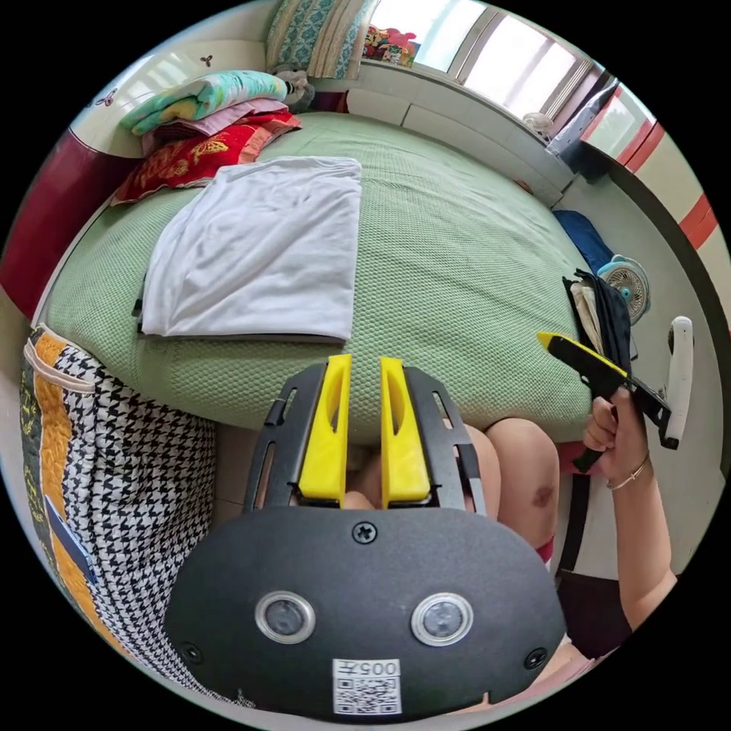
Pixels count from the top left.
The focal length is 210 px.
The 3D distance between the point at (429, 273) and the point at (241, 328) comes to 0.30 m.
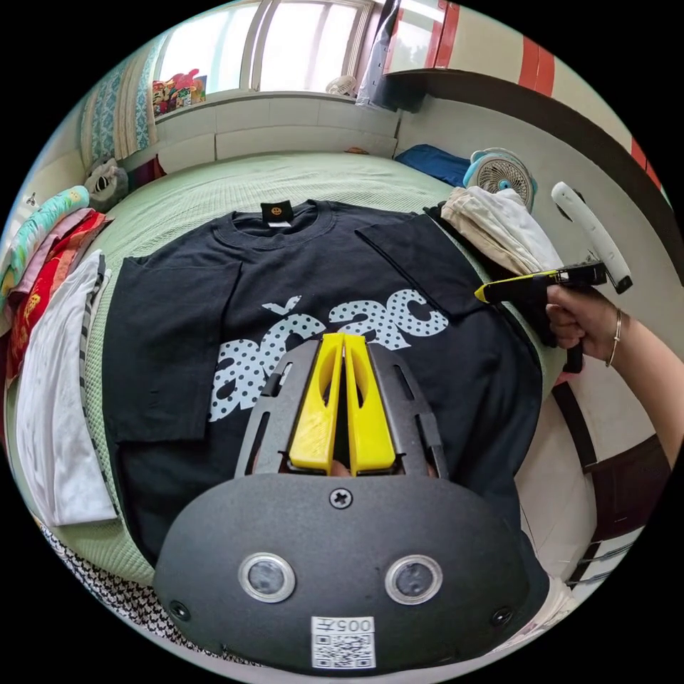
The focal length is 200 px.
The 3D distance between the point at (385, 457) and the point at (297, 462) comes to 0.03 m.
